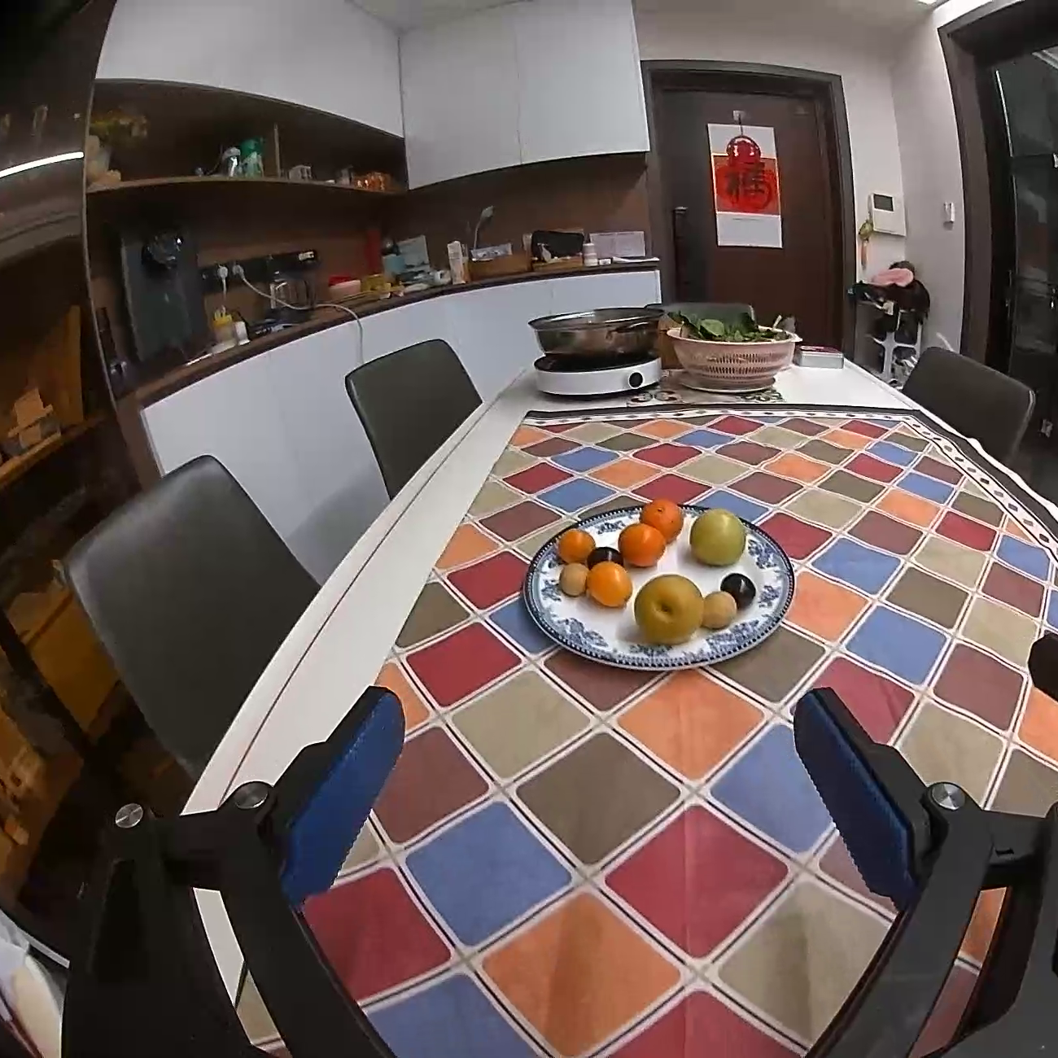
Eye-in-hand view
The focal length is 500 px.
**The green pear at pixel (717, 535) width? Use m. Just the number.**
0.048

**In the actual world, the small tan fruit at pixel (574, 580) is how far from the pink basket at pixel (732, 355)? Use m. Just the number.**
0.597

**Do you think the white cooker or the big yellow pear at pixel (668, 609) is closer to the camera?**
big yellow pear

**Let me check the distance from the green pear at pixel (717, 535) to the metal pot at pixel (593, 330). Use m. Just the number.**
0.573

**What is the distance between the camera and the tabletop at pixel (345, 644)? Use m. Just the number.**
0.377

